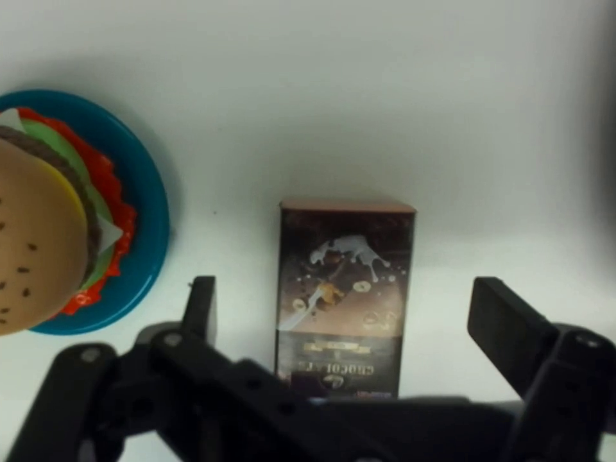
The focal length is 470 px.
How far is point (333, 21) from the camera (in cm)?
17.4
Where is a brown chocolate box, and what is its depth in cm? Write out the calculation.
Position in the image: (346, 239)
Edges: (278, 296), (405, 301)
Apparent span = √((405 - 278)² + (301 - 296)²) = 127 px
Actual span ≈ 4.7 cm
Distance = focal length · actual span / apparent span = 470 · 4.7 / 127 = 17.4 cm
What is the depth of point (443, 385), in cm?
19.9
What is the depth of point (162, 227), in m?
0.184
